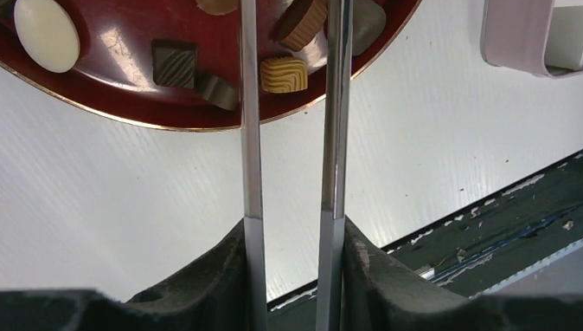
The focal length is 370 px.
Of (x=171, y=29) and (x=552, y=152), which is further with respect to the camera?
(x=552, y=152)

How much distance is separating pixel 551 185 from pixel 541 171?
0.93 inches

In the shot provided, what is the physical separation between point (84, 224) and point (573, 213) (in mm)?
463

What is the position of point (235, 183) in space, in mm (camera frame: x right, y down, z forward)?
(-42, 13, 283)

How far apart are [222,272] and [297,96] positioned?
174 mm

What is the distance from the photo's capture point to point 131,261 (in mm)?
289

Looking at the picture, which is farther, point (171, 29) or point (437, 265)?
point (437, 265)

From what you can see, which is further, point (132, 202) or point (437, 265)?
point (437, 265)

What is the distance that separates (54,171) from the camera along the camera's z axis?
0.816 feet

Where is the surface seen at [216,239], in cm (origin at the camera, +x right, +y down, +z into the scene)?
(-6.0, 5.9, 29.9)

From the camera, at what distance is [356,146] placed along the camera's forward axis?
29.5 cm

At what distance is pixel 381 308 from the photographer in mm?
61

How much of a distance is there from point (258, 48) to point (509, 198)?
0.28 m

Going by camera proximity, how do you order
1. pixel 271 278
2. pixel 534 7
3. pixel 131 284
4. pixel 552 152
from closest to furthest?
pixel 534 7, pixel 131 284, pixel 271 278, pixel 552 152

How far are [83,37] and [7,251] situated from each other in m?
0.16

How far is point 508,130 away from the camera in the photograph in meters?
0.33

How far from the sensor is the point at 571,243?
1.330 feet

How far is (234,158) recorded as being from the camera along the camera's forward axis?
275 millimetres

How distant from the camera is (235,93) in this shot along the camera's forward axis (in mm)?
231

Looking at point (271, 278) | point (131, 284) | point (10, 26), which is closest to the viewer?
point (10, 26)

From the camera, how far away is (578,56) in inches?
9.90

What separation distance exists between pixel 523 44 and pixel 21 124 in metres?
0.33

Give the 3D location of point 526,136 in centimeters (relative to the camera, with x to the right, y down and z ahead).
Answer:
(21.4, -2.6, 33.3)
